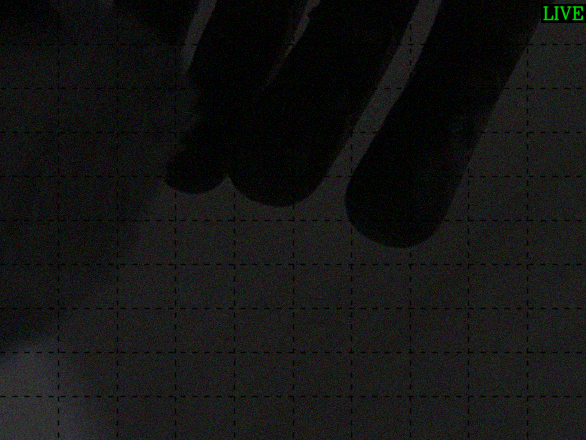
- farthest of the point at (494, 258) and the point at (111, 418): The point at (111, 418).
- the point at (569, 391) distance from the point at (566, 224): 0.125 m.
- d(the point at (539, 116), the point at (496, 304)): 0.157 m.
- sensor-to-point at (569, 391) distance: 0.508 m.
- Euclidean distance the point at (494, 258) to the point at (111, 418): 0.385 m.
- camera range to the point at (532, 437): 0.507 m.
